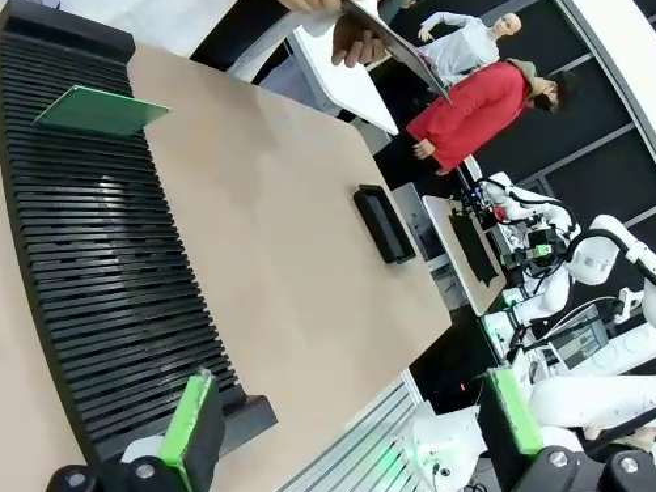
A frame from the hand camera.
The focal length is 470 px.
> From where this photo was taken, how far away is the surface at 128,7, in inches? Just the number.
23.0
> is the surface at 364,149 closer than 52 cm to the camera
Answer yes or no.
No
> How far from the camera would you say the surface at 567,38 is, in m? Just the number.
4.201
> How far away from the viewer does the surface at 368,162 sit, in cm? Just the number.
120.4
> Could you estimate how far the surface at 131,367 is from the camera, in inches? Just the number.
13.8
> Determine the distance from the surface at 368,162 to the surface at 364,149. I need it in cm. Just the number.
5.1
